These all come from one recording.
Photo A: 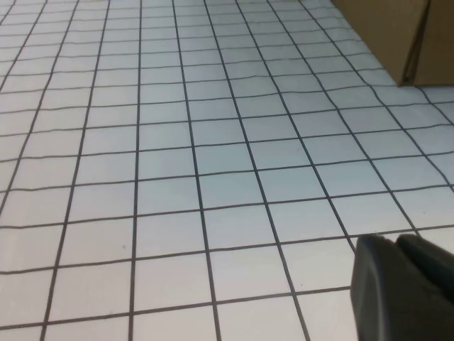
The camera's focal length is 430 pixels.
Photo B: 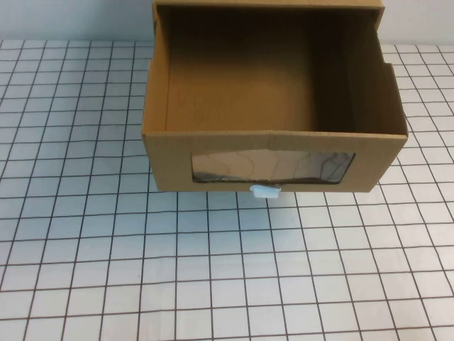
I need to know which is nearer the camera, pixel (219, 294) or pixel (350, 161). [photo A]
pixel (219, 294)
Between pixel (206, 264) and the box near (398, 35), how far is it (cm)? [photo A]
about 33.4 cm
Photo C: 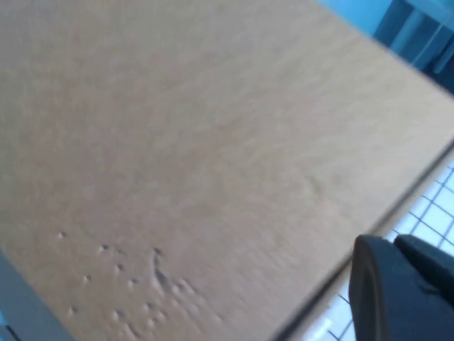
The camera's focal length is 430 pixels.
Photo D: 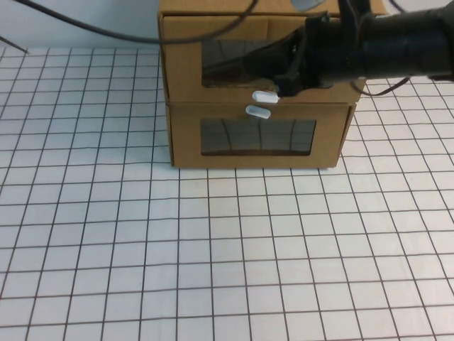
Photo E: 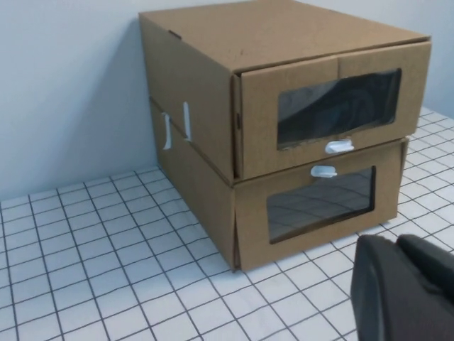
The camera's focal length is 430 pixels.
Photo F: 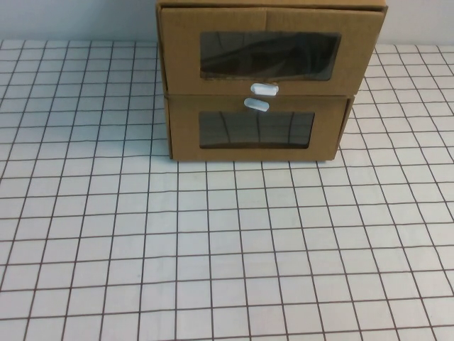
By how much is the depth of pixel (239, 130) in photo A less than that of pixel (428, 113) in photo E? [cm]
63.4 cm
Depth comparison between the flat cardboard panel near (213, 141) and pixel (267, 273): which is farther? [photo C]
the flat cardboard panel near (213, 141)
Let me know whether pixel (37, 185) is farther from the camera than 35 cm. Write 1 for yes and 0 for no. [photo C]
0
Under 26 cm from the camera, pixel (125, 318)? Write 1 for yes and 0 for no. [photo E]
0
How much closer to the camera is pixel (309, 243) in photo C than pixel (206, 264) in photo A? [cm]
5.3 cm
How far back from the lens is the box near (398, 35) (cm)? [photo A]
about 45.8 cm
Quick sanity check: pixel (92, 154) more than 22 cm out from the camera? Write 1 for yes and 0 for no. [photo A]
1
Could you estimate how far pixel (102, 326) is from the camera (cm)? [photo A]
about 24.6 cm
